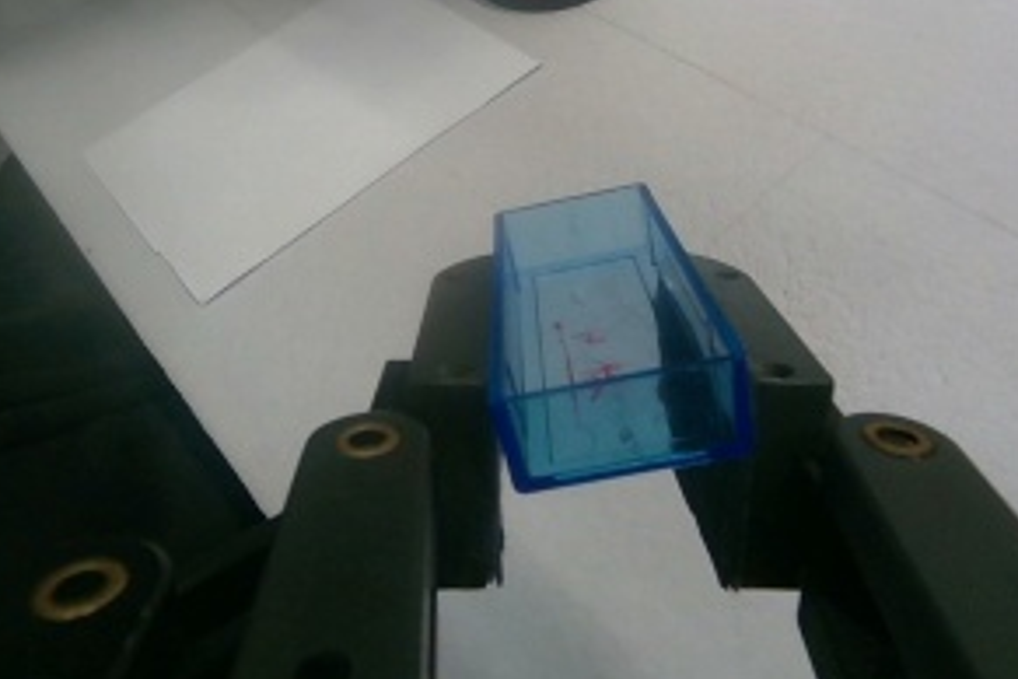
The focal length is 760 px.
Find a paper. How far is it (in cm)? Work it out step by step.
Pixel: (257, 148)
Endpoints: (140, 230), (449, 12)
Apparent size = √((449 − 140)² + (230 − 12)²) = 378 px
Real size ≈ 14.5 cm
Depth = focal length × real size / apparent size = 760 × 14.5 / 378 = 29.2 cm
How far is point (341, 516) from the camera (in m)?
0.061
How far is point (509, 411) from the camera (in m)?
0.074
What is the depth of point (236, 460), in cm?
20.7
